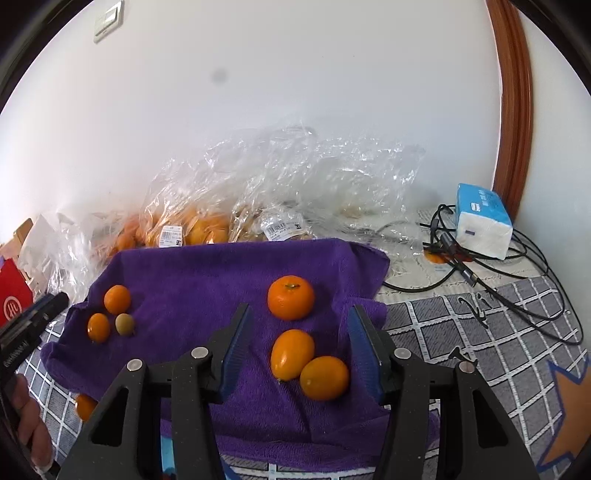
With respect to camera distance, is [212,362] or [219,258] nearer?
[212,362]

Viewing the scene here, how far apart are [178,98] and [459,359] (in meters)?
0.517

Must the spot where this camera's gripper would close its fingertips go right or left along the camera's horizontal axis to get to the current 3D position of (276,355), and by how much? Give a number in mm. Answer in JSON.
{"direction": "left", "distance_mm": 19}

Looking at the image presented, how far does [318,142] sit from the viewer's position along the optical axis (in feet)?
0.995

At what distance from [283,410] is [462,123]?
499 millimetres

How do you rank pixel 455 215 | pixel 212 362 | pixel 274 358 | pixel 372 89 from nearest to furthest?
pixel 212 362 → pixel 274 358 → pixel 372 89 → pixel 455 215

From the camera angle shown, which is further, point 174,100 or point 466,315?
point 174,100

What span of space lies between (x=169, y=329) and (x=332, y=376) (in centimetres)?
17.1

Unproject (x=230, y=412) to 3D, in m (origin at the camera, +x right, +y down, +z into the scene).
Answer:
(-0.053, 0.122, 0.136)

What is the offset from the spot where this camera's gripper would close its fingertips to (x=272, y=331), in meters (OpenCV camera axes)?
(-0.027, 0.036, 0.068)

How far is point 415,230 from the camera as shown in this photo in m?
0.291

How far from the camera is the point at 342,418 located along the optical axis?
126 millimetres

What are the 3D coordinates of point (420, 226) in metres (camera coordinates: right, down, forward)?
(0.185, -0.038, 0.315)

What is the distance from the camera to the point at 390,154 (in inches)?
9.61

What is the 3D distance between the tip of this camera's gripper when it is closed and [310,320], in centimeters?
7.7

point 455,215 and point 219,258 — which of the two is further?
point 455,215

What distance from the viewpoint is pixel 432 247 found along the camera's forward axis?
27.3 centimetres

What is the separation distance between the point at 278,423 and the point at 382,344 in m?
0.112

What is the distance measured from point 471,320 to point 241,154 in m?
0.374

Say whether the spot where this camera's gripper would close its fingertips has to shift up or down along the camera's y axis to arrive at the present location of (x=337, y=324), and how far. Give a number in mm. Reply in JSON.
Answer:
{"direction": "down", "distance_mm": 28}

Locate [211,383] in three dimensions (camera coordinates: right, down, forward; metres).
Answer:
(-0.029, 0.043, 0.061)

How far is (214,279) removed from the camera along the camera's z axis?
257 millimetres

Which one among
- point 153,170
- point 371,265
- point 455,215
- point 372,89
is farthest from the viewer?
point 153,170

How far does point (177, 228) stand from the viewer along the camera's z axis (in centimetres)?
30.9

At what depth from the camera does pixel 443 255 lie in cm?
26.5

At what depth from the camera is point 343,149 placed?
0.274m

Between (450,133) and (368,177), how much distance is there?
0.220m
